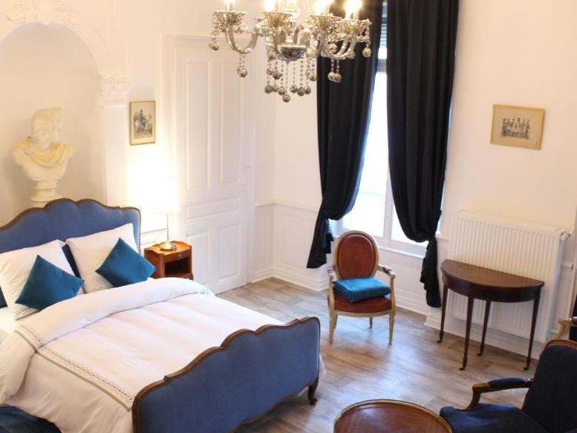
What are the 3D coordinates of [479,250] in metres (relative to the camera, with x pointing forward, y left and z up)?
(5.82, -1.70, -0.30)

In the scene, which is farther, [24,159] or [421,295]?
[421,295]

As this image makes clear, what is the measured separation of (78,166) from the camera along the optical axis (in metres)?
5.96

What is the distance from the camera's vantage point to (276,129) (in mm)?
7304

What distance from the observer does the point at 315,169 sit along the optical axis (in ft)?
23.2

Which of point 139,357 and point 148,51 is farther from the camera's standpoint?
point 148,51

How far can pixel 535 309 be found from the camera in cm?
545

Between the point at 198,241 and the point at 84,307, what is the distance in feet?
7.05

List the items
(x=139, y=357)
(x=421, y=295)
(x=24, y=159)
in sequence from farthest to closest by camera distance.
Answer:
(x=421, y=295), (x=24, y=159), (x=139, y=357)

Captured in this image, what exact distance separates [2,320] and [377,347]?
10.4 feet

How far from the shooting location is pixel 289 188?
7.35 metres

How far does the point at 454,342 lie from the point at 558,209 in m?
1.53

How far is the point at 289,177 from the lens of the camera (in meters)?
7.32

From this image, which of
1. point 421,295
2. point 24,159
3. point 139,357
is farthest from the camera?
point 421,295

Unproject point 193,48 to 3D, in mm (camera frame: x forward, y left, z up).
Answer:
(6187, 905, 1597)

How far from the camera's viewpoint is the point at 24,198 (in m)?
5.65

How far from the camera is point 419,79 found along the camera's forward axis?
234 inches

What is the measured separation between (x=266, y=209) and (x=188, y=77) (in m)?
1.85

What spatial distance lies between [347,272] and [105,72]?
2.82m

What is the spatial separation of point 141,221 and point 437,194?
2.79 m

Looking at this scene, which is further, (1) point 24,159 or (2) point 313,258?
(2) point 313,258

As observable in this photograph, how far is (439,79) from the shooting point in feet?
19.1

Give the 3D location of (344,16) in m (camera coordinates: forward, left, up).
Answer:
(6.41, -0.55, 1.96)
